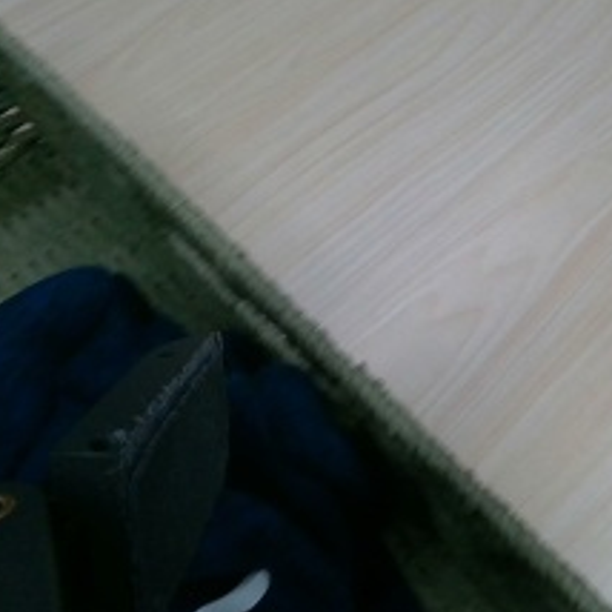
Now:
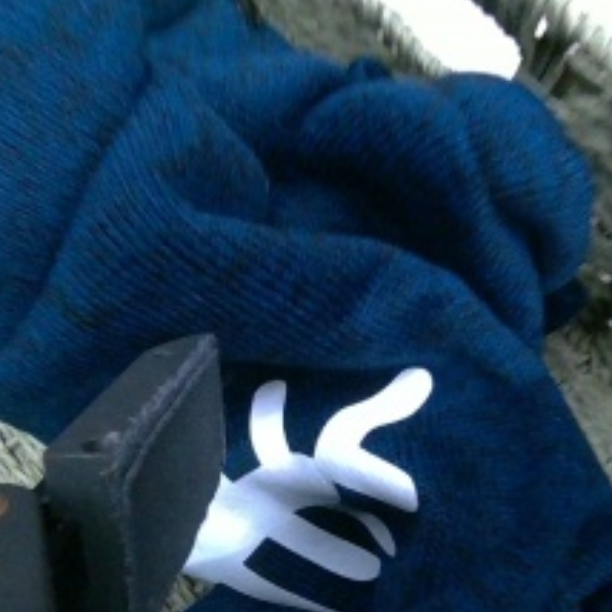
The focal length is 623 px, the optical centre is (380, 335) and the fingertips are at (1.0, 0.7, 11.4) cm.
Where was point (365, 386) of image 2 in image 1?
[219, 588]
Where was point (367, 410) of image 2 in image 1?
[220, 605]
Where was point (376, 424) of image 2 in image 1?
out of view
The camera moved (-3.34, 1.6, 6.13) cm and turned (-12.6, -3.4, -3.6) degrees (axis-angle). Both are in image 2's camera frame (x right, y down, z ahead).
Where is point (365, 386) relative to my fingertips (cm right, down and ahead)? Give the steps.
Match in image 1: (219, 588)
Lens distortion: small
Without the rotation = (219, 588) rotated by (12.6, 3.4, 3.6) degrees = (256, 429)
Shift in x = 256 - 365 = -109 px
Pixels from centre = 256 - 380 = -124 px
Depth = (focal length * move right - pixels from centre * move ahead) / shift = (623 * (-3.34) - (-124) * 6.13) / (-109) = (-2080.82 - (-760.12)) / (-109) = -1320.7 / (-109) = 12.1 cm
Right of the camera = (x - centre x) * depth / focal length = (365 - 380) * 12.1 / 623 = -0.3 cm
Down from the camera = (y - centre y) * depth / focal length = (386 - 335) * 12.1 / 623 = 1.0 cm
From the fingertips = (right, down, depth) - fingertips = (-0.3, 1.0, 12.1) - (1.0, 0.7, 11.4) = (-1.3, 0.3, 0.7) cm
Is that point where the fingertips would close? maybe
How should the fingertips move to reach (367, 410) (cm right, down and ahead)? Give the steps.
Match in image 1: (220, 605)
Lens distortion: small
Without the rotation = (220, 605) rotated by (12.6, 3.4, 3.6) degrees = (257, 443)
Shift in x = 257 - 367 = -110 px
Pixels from centre = 257 - 380 = -123 px
Depth = (focal length * move right - pixels from centre * move ahead) / shift = (623 * (-3.34) - (-123) * 6.13) / (-110) = (-2080.82 - (-753.99)) / (-110) = -1326.83 / (-110) = 12.1 cm
Right of the camera = (x - centre x) * depth / focal length = (367 - 380) * 12.1 / 623 = -0.3 cm
Down from the camera = (y - centre y) * depth / focal length = (410 - 335) * 12.1 / 623 = 1.5 cm
From the fingertips = (right, down, depth) - fingertips = (-0.3, 1.5, 12.1) - (1.0, 0.7, 11.4) = (-1.3, 0.8, 0.7) cm
Is that point where the fingertips would close? yes
